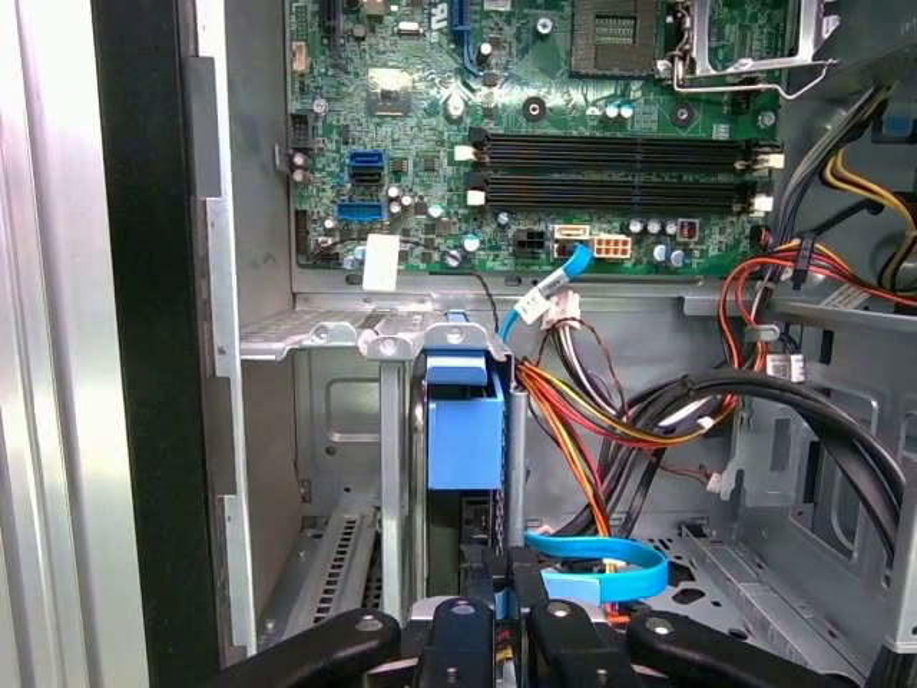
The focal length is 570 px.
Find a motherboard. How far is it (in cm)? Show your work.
Pixel: (495, 132)
Edges: (290, 137), (774, 137)
Size in the image = 774 - 290 = 484 px
True size ~ 24.2 cm
Depth = focal length * true size / size in the image = 570 * 24.2 / 484 = 28.5 cm
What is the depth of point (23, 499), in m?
0.321
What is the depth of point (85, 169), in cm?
29.4
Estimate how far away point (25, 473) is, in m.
0.318
